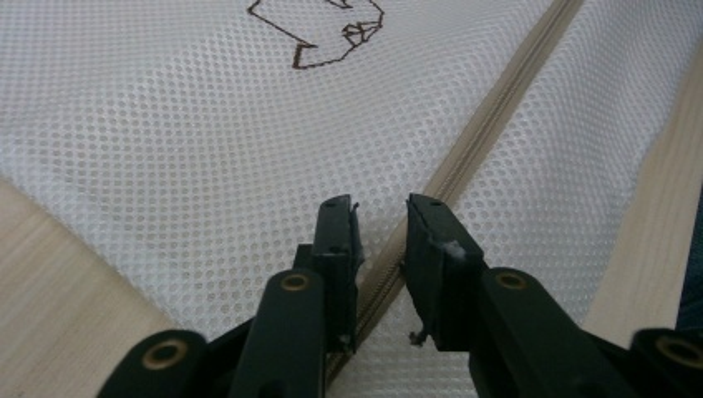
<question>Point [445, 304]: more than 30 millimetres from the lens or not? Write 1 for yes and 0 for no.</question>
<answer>1</answer>
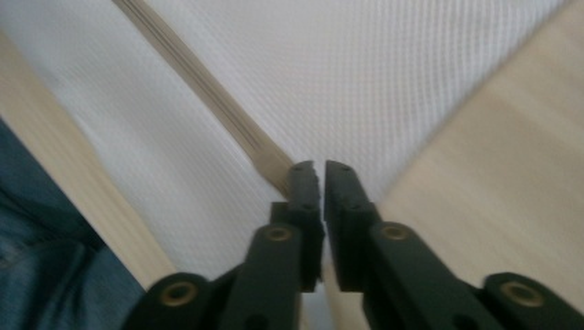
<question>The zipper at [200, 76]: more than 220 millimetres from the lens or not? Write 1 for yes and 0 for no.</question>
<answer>0</answer>
